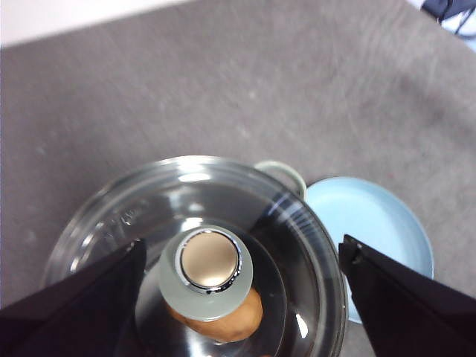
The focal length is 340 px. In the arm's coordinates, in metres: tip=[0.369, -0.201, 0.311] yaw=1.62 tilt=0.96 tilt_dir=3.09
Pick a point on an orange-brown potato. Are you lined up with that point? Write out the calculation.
Orange-brown potato: at (239, 325)
Spot straight below the gripper: (218, 318)
Error right in the picture ≈ 0.023 m
Error up in the picture ≈ 0.010 m, after correcting for the viewing angle (in raw pixels, the point is below the landing spot)
Picture right, in the arm's axes = (cos(yaw), sin(yaw)) = (cos(1.62), sin(1.62)) = (-0.049, 0.999)
Picture up, in the arm's axes = (-sin(yaw), cos(yaw)) = (-0.999, -0.049)
Move = error right * picture right + error up * picture up = 0.023 * (-0.049, 0.999) + 0.010 * (-0.999, -0.049) = (-0.011, 0.022) m
Goal = tip + move = (0.369, -0.201) + (-0.011, 0.022) = (0.358, -0.179) m
Distance to move = sqrt((-0.011)^2 + 0.022^2) = 0.025 m
Lined up (within 0.02 m)? 0.025 >= 0.02, so no
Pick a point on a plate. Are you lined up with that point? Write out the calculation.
Plate: at (352, 206)
Spot straight below the gripper: (218, 318)
Error right in the picture ≈ 0.205 m
Error up in the picture ≈ 0.197 m
Picture right, in the arm's axes = (cos(yaw), sin(yaw)) = (cos(1.62), sin(1.62)) = (-0.049, 0.999)
Picture up, in the arm's axes = (-sin(yaw), cos(yaw)) = (-0.999, -0.049)
Move = error right * picture right + error up * picture up = 0.205 * (-0.049, 0.999) + 0.197 * (-0.999, -0.049) = (-0.207, 0.195) m
Goal = tip + move = (0.369, -0.201) + (-0.207, 0.195) = (0.162, -0.006) m
Distance to move = sqrt((-0.207)^2 + 0.195^2) = 0.284 m
Lined up (within 0.02 m)? 0.284 >= 0.02, so no
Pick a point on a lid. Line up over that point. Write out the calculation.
Lid: at (171, 197)
Spot straight below the gripper: (218, 318)
Error right in the picture ≈ -0.049 m
Error up in the picture ≈ 0.123 m
Picture right, in the arm's axes = (cos(yaw), sin(yaw)) = (cos(1.62), sin(1.62)) = (-0.049, 0.999)
Picture up, in the arm's axes = (-sin(yaw), cos(yaw)) = (-0.999, -0.049)
Move = error right * picture right + error up * picture up = -0.049 * (-0.049, 0.999) + 0.123 * (-0.999, -0.049) = (-0.120, -0.055) m
Goal = tip + move = (0.369, -0.201) + (-0.120, -0.055) = (0.249, -0.256) m
Distance to move = sqrt((-0.120)^2 + (-0.055)^2) = 0.132 m
Lined up before the move (within 0.02 m)? 0.132 >= 0.02, so no
